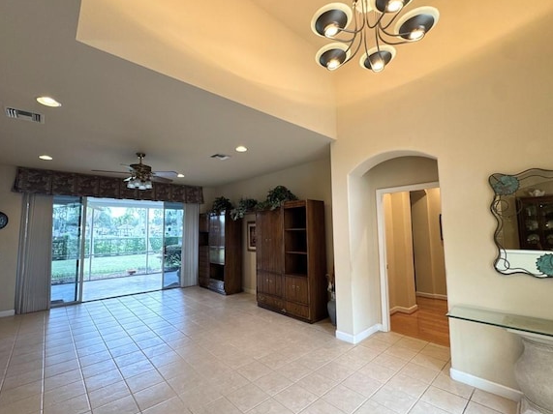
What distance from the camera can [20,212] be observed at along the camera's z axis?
17.1 feet

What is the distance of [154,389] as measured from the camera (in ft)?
8.60

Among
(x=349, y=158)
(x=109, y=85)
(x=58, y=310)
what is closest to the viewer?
(x=109, y=85)

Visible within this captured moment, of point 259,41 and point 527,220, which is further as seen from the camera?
point 259,41

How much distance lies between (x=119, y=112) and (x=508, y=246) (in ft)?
13.3

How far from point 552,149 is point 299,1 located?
282 centimetres

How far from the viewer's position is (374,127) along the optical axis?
11.3ft

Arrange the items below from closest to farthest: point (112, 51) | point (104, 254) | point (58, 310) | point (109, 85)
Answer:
1. point (112, 51)
2. point (109, 85)
3. point (58, 310)
4. point (104, 254)

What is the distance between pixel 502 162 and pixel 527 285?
44.7 inches

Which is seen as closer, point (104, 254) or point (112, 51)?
point (112, 51)

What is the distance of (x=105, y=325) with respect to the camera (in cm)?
448

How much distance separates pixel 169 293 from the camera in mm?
6627

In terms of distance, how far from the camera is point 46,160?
461cm

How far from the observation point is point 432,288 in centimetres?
580

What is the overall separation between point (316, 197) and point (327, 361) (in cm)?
278

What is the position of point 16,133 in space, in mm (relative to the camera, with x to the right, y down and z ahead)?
(-3361, -947, 3433)

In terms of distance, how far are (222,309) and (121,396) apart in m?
2.76

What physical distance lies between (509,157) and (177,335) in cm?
461

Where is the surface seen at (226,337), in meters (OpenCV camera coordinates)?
(-0.73, 1.90, 3.86)

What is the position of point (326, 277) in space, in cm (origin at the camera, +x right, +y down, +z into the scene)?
(88, 123, 462)

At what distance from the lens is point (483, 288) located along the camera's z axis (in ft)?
8.38

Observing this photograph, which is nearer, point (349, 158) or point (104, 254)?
point (349, 158)

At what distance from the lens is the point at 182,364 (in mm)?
3107
